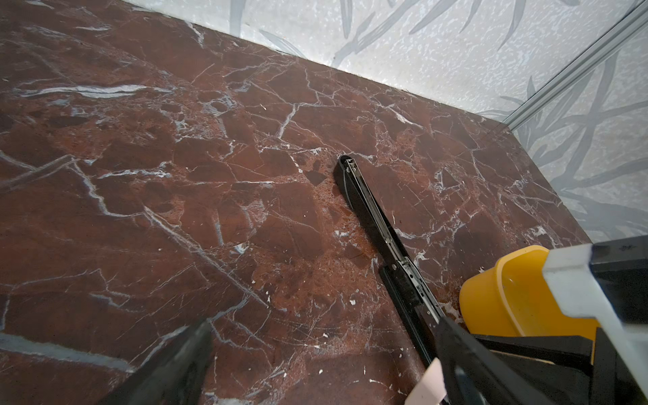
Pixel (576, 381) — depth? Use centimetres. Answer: Roughly 13.7 cm from the viewpoint.
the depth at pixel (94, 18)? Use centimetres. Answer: 29.7 cm, roughly.
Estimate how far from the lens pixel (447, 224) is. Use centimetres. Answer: Roughly 35.1 cm from the viewpoint.
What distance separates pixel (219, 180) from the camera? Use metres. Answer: About 0.248 m from the camera.
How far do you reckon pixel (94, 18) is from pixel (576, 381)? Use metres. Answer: Close to 0.579 m.
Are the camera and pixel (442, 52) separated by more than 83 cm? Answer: No.
